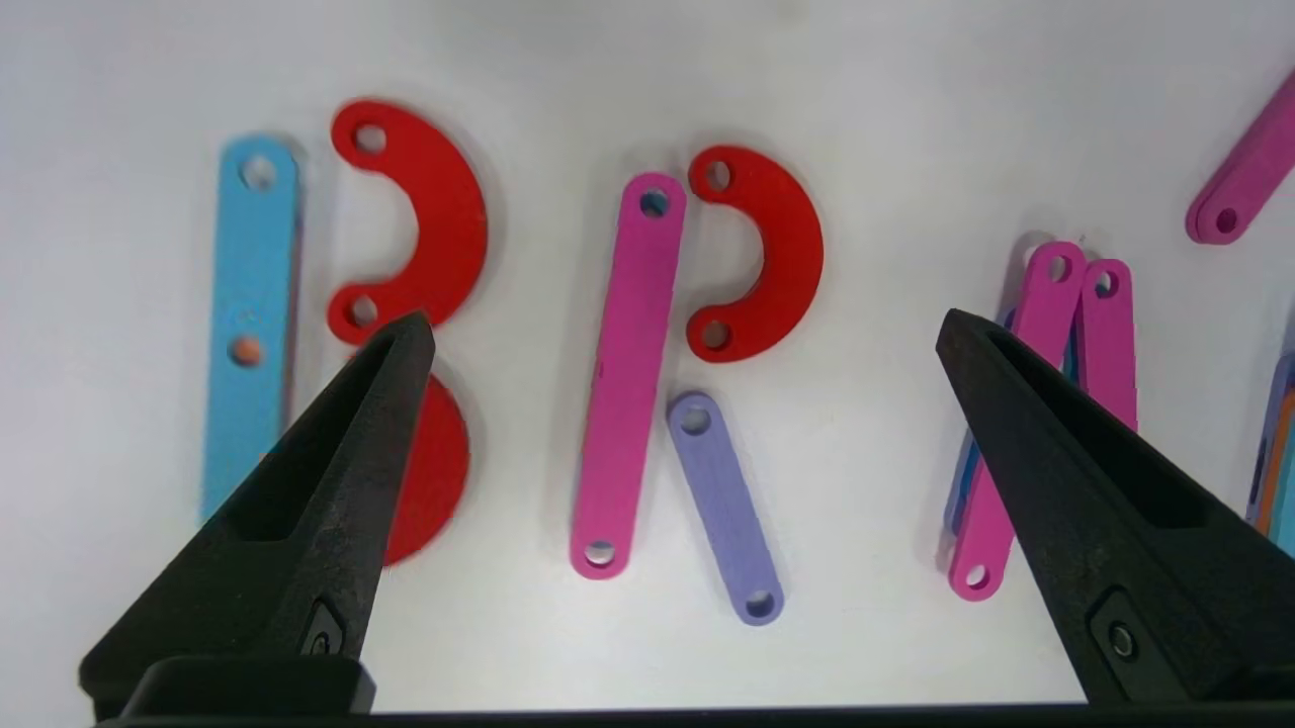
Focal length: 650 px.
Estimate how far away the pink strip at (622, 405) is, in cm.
20.7
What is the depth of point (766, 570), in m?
0.228
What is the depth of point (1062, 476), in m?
0.087
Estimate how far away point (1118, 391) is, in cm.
22.9
